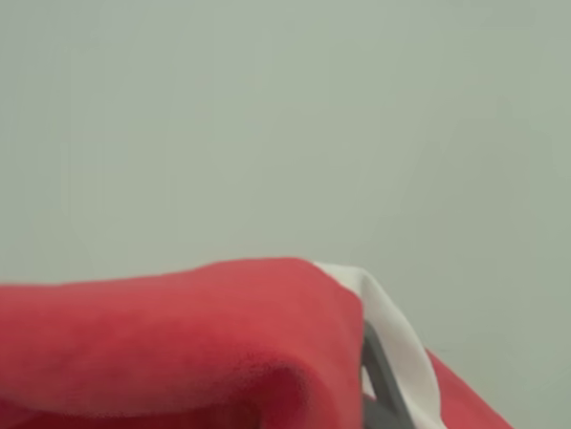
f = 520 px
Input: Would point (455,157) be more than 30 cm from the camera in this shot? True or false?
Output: True.
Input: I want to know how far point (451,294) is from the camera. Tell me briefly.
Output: 70.6 cm, roughly.
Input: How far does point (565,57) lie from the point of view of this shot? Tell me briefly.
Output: Depth: 72.3 cm.
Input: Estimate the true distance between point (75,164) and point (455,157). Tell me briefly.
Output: Close to 46.8 cm.
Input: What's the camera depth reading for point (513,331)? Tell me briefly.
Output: 74.1 cm from the camera.
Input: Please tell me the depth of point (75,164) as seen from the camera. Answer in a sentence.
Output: I'd estimate 58.4 cm.
